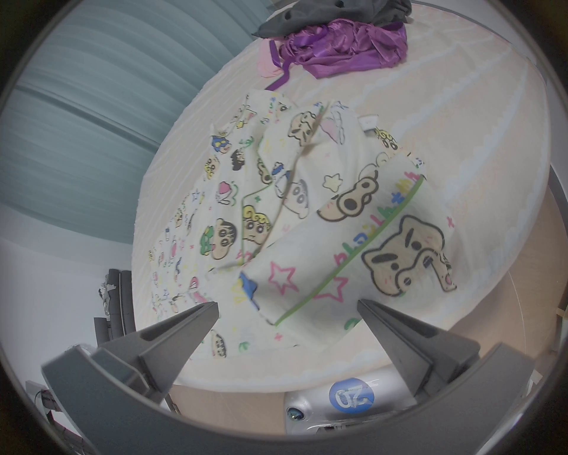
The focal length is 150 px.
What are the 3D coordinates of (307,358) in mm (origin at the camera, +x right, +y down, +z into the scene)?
(23, 123, 116)

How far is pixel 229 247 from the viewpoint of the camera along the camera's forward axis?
0.191m

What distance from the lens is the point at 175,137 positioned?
621 millimetres

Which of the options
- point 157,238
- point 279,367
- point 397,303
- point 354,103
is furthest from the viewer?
point 157,238

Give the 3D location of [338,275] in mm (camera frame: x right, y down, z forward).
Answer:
(35, 30, 91)

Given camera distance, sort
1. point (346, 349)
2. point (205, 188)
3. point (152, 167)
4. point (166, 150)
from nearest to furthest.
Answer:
point (346, 349)
point (205, 188)
point (166, 150)
point (152, 167)

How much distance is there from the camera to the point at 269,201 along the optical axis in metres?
0.178

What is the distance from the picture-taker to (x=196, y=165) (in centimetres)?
33.9

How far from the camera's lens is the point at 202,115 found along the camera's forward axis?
459mm

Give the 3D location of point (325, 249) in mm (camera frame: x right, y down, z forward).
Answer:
(27, 14, 95)

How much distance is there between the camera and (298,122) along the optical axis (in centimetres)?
16.0

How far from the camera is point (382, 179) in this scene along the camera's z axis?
84 mm

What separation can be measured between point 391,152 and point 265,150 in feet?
0.487

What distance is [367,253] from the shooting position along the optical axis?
0.276ft

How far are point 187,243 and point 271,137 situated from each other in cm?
24.1

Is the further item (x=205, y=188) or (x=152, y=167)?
(x=152, y=167)

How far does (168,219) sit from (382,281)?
48.0 centimetres

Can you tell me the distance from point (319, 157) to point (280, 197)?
0.064m

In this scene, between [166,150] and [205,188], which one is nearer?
[205,188]

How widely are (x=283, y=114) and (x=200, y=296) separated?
0.881ft

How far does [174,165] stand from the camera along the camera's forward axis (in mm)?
465

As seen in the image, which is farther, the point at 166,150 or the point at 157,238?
the point at 166,150

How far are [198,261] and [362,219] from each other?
0.247 m
